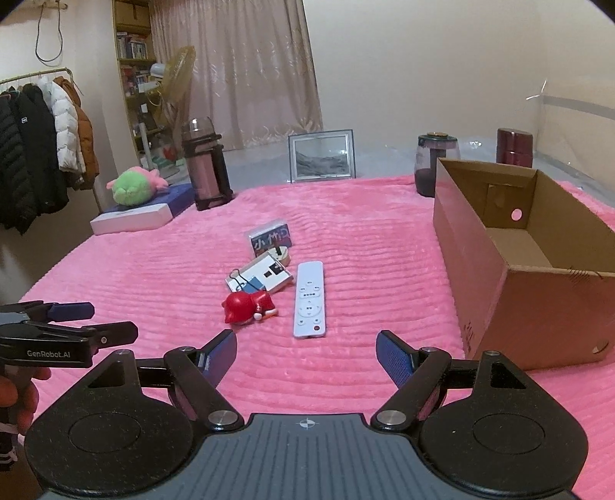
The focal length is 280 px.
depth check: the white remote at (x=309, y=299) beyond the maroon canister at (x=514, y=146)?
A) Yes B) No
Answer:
B
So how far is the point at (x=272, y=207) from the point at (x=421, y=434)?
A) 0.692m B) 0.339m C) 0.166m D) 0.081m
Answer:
A
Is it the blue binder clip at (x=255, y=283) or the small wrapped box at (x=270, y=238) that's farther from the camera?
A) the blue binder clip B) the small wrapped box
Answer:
B
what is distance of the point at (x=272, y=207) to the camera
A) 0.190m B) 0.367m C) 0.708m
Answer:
C
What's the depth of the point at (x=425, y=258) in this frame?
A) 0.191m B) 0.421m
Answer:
B
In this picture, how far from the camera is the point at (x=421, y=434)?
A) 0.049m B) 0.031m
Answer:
A
